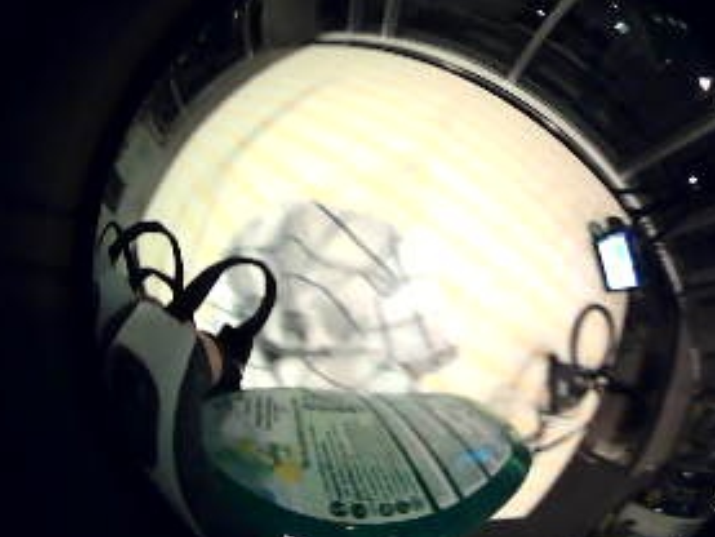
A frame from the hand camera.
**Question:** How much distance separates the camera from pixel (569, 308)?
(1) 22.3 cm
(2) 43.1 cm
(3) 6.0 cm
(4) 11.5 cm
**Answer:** 1

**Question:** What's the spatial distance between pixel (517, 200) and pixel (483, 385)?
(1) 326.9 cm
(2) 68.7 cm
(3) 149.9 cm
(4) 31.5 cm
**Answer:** 4

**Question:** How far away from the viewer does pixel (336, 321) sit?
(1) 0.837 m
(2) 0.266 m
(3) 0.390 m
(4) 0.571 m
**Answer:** 2

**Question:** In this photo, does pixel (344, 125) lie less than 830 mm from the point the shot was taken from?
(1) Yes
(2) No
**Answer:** 1

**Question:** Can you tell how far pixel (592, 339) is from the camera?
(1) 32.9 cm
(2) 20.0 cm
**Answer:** 2

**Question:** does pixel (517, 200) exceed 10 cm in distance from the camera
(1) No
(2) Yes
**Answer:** 2

